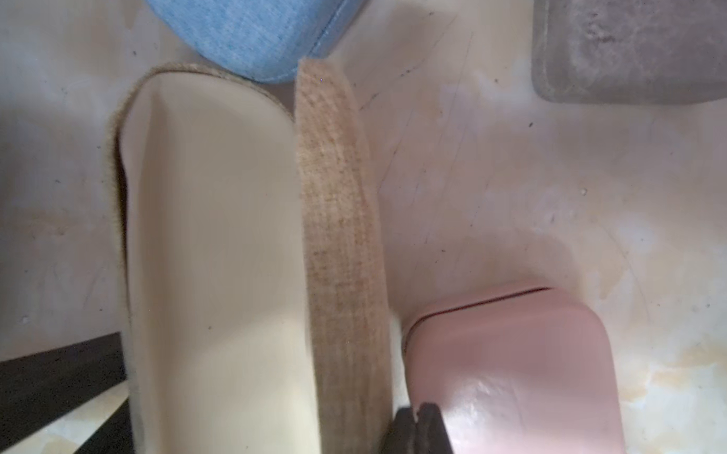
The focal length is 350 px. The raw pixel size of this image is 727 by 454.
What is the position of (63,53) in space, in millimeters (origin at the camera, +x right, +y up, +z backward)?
(-116, 63, -158)

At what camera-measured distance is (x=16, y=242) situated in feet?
0.55

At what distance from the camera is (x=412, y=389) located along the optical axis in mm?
119

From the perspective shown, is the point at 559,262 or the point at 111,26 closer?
the point at 559,262

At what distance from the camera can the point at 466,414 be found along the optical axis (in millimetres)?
115

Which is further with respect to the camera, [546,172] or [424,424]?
[546,172]

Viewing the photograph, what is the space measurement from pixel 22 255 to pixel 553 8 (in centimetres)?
22.1

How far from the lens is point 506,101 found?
130mm

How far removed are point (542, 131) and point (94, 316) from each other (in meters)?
0.20

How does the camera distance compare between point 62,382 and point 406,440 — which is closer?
point 406,440

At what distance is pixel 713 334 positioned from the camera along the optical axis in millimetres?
124

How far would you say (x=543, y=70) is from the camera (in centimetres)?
11.2

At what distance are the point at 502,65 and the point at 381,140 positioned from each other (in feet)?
0.17

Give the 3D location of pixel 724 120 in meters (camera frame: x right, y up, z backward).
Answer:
(0.137, 0.038, -0.117)

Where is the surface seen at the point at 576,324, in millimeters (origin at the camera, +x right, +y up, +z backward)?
(70, -30, -107)

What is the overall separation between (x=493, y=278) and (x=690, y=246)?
0.08 m

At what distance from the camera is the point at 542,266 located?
13.4cm

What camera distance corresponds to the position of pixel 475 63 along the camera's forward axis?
0.13m

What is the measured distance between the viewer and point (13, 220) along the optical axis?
16.8 cm

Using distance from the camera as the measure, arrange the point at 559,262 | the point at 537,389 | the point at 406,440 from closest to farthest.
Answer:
the point at 406,440 → the point at 537,389 → the point at 559,262

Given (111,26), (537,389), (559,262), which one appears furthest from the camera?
(111,26)

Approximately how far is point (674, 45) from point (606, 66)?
0.02 meters

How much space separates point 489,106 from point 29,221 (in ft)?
0.63
